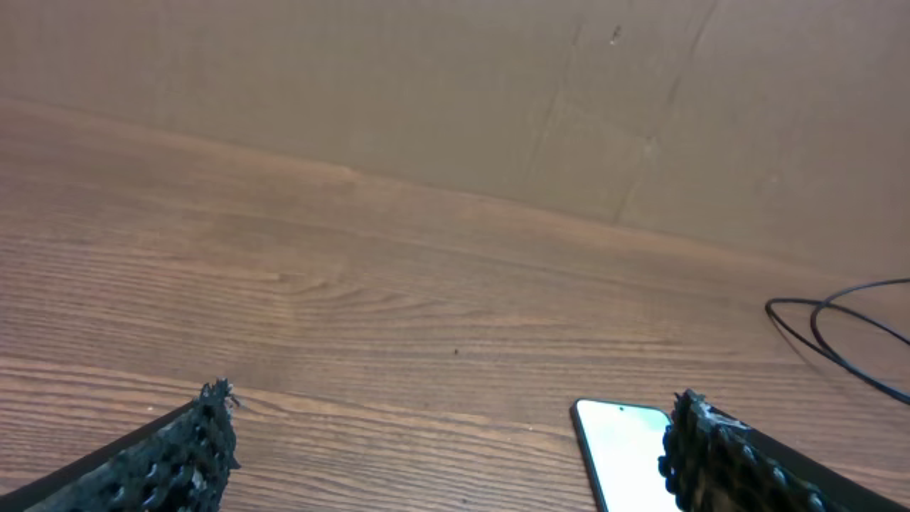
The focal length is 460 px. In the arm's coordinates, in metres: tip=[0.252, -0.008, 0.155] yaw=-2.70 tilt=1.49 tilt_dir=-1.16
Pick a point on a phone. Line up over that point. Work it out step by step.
Phone: at (620, 428)
Going straight down, the gripper lands: below the image
Error right in the image: about 0.160 m
Error up in the image: about 0.148 m
Image right, in the arm's axes = (cos(yaw), sin(yaw)) = (cos(-2.70), sin(-2.70)) = (-0.904, -0.427)
Image up, in the arm's axes = (-sin(yaw), cos(yaw)) = (0.427, -0.904)
Move = error right * image right + error up * image up = 0.160 * (-0.904, -0.427) + 0.148 * (0.427, -0.904) = (-0.081, -0.202) m
Goal = tip + move = (0.252, -0.008) + (-0.081, -0.202) = (0.171, -0.210) m
Distance to move = sqrt((-0.081)^2 + (-0.202)^2) = 0.218 m
Lined up to begin with (within 0.02 m)? 0.218 >= 0.02, so no
